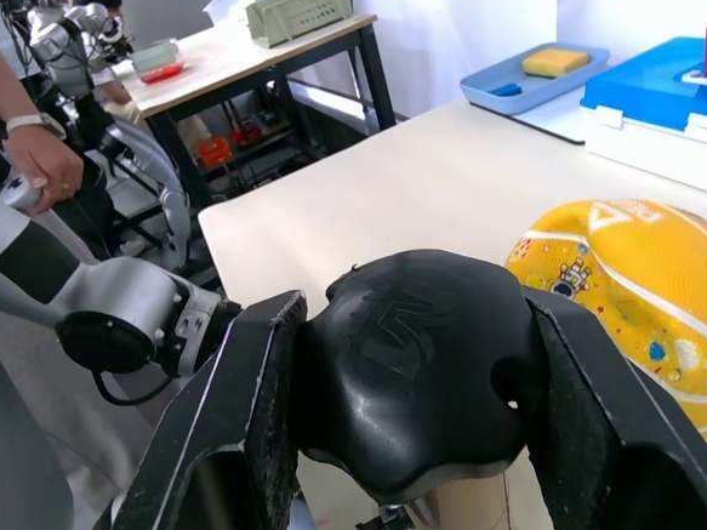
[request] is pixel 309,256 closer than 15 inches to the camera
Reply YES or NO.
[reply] NO
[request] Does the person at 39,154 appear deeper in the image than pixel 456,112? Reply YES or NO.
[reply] NO
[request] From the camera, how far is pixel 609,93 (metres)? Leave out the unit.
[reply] 0.573
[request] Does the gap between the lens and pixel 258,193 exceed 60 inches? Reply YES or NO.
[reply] NO
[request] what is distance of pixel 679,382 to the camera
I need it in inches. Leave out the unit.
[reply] 9.5
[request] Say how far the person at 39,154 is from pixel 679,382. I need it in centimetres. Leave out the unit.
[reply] 73.0
